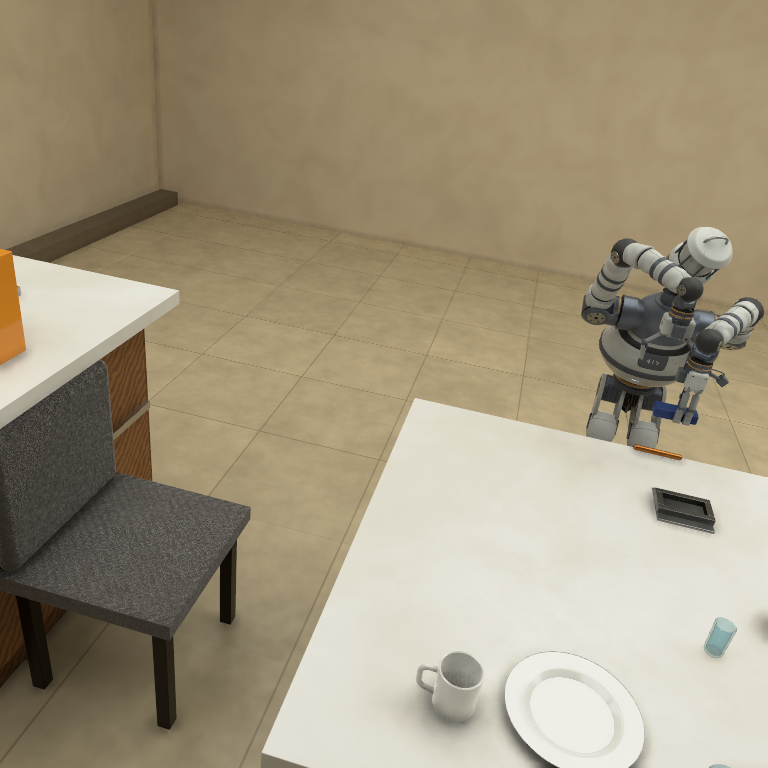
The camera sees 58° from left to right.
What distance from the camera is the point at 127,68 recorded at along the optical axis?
564.8 centimetres

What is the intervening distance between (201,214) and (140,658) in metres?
4.828

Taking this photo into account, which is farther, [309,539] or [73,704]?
[309,539]

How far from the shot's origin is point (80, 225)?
525.1 cm

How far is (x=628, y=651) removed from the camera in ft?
4.780

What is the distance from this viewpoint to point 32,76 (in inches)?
183.36

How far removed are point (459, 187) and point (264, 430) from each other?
132.17 inches

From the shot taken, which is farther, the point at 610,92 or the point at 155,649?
the point at 610,92

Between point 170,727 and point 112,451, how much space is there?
81.6 cm

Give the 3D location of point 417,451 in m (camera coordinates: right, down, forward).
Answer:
(0.098, 0.197, 2.018)

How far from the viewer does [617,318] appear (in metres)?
2.335

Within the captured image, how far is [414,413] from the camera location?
2.203 metres

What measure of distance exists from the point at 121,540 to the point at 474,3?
4.853 meters

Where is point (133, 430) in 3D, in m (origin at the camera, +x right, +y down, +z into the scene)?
(-0.876, 0.163, 2.423)

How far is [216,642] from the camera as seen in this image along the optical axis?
224.2cm

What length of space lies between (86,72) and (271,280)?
6.919 ft

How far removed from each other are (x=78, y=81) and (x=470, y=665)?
17.372 ft

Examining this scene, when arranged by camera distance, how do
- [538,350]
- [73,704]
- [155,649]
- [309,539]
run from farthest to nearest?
[538,350] > [309,539] > [73,704] > [155,649]

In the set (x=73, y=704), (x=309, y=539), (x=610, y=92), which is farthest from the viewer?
(x=610, y=92)

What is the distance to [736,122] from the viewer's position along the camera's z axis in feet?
16.890

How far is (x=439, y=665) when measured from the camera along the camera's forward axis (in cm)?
125.3

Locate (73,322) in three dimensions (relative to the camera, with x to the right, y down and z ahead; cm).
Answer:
(-92.3, -18.3, 205.8)

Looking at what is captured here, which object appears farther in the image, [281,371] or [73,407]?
[281,371]
